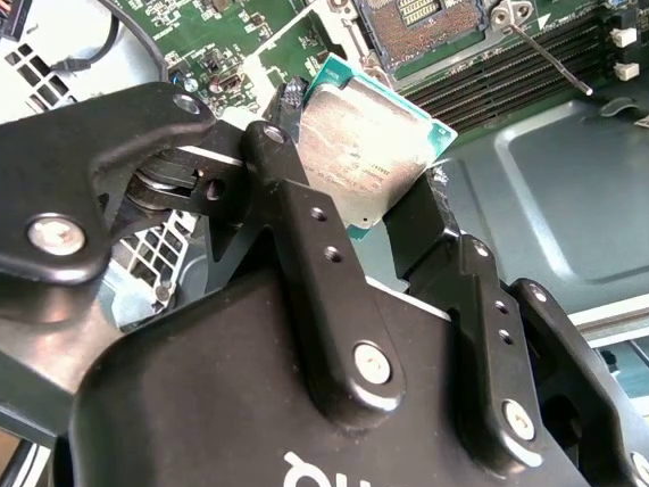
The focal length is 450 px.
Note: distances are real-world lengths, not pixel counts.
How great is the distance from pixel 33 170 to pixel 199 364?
4.0cm

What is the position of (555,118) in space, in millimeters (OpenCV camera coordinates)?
(138, -75, 268)

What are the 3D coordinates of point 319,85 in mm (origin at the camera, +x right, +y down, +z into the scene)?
(-1, -49, 141)

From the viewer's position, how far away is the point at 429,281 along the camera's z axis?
12.8 centimetres

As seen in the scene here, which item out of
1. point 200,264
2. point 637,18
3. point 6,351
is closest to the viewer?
point 6,351

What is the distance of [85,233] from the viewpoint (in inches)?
2.58

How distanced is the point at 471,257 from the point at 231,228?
6.4 cm

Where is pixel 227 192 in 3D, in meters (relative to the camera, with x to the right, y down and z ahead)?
(-0.025, -0.013, 0.117)

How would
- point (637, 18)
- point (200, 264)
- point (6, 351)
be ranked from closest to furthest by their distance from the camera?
point (6, 351) < point (637, 18) < point (200, 264)

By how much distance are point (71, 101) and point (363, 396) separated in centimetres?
28.1

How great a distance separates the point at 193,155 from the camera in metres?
0.107

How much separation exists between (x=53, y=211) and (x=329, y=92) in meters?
0.094

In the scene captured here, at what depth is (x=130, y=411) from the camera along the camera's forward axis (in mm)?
55

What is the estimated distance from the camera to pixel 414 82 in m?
0.259

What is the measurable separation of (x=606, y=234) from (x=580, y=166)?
49 mm

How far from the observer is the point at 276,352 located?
0.237ft

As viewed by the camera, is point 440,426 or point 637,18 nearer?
point 440,426

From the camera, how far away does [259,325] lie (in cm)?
7.5

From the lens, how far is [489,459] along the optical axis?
0.071 metres

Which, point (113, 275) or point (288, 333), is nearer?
point (288, 333)

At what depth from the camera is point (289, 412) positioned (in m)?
0.065

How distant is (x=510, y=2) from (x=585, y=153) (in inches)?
3.47

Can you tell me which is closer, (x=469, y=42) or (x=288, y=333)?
(x=288, y=333)
